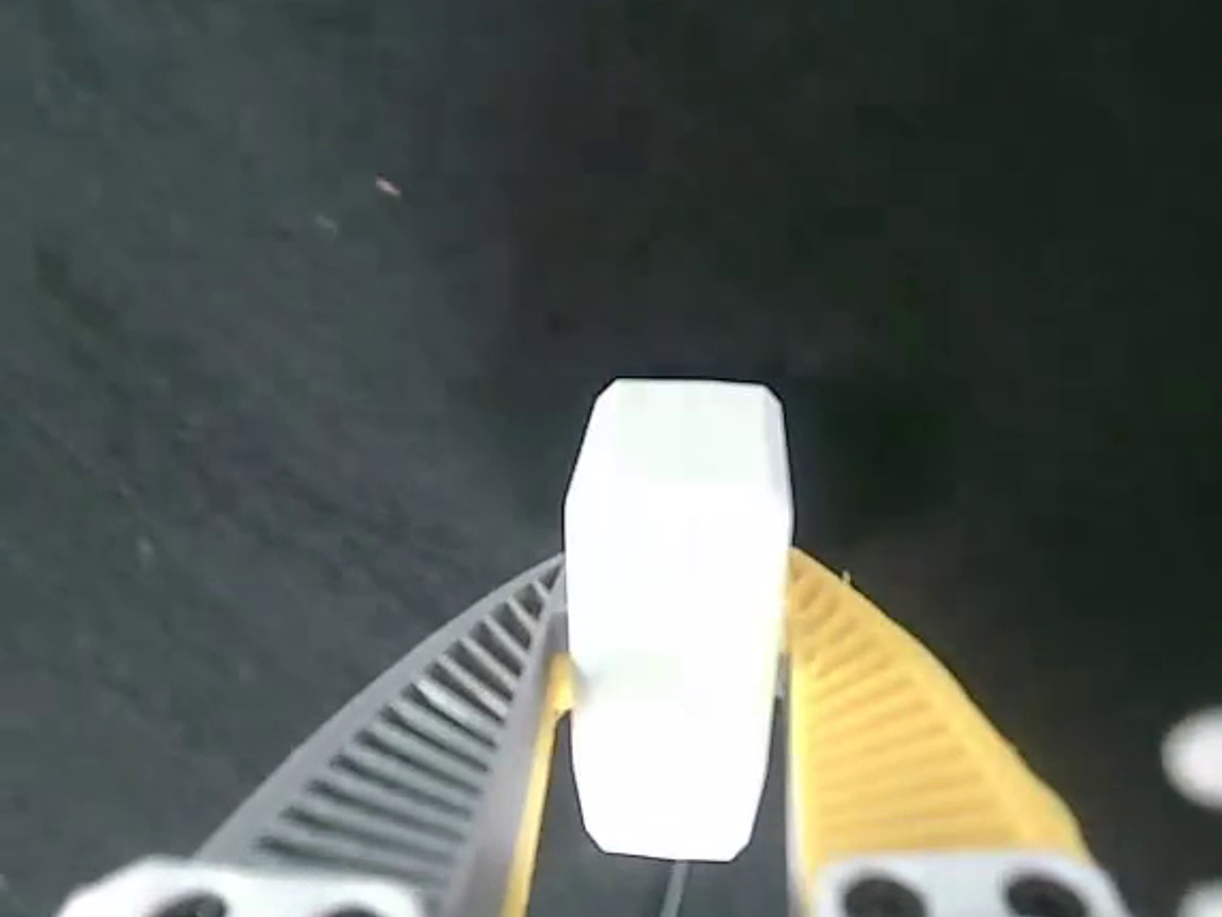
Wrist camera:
- Can u tell how long the white outlet block seen at (680, 494) is
- 6cm
- Tell me the distance from the camera to the white outlet block seen at (680, 494).
- 10cm
- open gripper how much for the white outlet block seen at (680, 494)?
- 2cm
